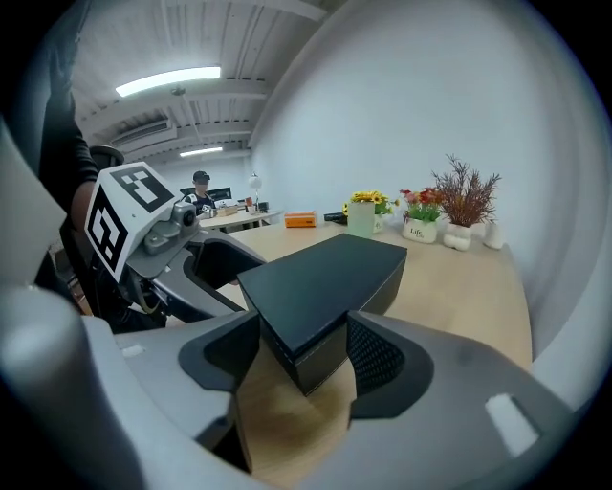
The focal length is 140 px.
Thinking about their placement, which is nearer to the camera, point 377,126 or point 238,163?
point 377,126

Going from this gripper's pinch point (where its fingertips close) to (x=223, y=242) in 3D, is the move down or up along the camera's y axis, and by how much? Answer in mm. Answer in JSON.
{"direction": "up", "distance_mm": 53}

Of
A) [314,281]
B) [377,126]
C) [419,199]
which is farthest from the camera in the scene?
[377,126]

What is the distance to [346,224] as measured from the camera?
2.358ft

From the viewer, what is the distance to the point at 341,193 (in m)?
1.23

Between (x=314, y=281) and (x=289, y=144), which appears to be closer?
(x=314, y=281)

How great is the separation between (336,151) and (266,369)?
4.670 feet

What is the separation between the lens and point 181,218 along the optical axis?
119mm

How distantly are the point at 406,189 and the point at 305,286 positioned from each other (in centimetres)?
92.7

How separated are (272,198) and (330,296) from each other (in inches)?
117.15

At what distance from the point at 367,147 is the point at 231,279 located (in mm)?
1138

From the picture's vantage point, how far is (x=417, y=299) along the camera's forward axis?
0.702 ft

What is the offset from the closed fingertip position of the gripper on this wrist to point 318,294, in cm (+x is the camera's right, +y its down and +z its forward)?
(1.8, -0.4, 2.5)

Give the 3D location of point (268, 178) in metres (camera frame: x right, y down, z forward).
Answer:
(-0.812, -1.347, 2.833)

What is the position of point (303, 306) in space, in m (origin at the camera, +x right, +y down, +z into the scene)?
(-0.003, 0.051, 0.109)

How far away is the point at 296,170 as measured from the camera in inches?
70.54

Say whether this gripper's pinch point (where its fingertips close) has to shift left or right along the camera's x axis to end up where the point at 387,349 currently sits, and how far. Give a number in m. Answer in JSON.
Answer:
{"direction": "right", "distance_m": 0.043}

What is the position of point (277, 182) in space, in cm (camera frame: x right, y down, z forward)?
(-51.6, -107.1, 242.6)

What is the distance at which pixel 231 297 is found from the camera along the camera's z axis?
27.6 cm

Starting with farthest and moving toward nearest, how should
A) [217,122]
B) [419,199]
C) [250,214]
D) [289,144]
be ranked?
[217,122] → [289,144] → [250,214] → [419,199]

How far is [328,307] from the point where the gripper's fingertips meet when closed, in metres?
0.03

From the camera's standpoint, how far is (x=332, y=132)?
1105mm

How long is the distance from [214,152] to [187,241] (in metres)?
5.13

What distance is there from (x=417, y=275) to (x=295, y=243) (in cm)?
38.8

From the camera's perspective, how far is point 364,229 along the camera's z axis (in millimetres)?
380

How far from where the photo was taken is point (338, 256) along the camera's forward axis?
17.1 centimetres
